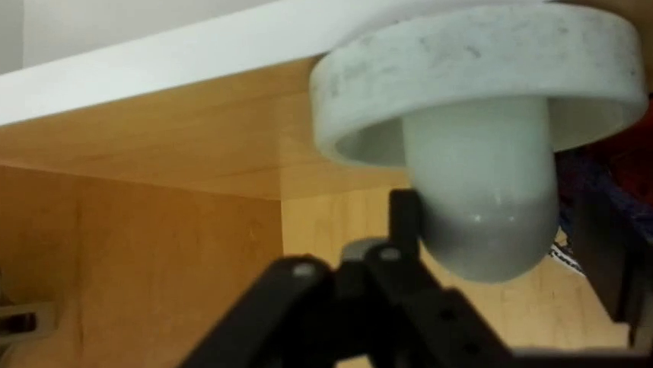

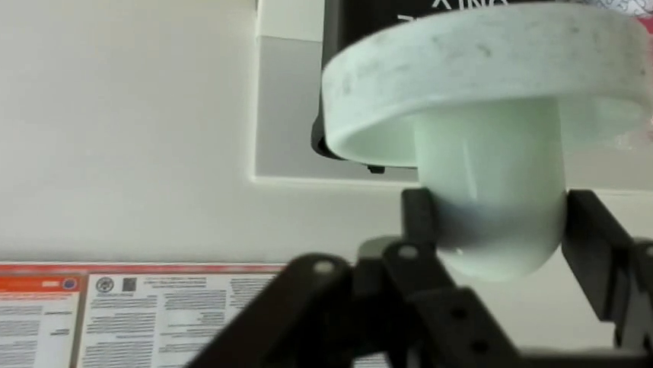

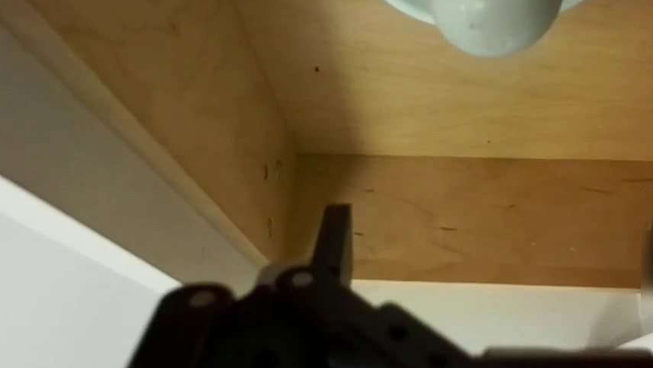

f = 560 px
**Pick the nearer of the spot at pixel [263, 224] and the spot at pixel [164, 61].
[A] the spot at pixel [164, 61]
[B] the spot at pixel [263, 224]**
A

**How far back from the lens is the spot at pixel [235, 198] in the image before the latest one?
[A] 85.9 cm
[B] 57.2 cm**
B

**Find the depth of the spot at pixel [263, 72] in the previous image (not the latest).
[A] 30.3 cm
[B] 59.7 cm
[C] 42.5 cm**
B

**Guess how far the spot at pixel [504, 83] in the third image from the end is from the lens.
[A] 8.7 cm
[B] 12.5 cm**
B

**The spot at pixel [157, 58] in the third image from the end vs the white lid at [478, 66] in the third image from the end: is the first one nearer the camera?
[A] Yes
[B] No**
B

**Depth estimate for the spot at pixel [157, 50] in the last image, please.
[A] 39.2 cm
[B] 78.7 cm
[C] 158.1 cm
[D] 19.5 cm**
D

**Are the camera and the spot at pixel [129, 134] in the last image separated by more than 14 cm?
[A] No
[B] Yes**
B

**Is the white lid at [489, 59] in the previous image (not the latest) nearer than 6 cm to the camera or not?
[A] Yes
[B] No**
B

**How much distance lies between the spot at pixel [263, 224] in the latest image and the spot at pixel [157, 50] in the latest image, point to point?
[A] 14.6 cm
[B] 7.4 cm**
A

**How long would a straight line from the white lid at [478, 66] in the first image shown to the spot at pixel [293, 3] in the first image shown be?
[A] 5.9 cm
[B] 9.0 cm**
A

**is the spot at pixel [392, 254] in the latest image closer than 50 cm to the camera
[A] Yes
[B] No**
A

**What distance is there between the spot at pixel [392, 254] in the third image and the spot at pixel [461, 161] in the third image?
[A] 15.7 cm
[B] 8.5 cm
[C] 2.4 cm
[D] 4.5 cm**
B

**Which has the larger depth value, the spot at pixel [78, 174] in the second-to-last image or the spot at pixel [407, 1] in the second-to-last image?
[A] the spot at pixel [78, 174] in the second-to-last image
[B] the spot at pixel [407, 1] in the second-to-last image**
A

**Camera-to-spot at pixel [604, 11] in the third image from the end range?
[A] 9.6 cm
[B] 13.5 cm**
B

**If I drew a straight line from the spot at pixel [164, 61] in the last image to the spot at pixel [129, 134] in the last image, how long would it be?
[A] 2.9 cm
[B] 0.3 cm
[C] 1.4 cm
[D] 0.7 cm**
A

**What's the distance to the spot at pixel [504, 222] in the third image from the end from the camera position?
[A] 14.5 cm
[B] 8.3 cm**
A

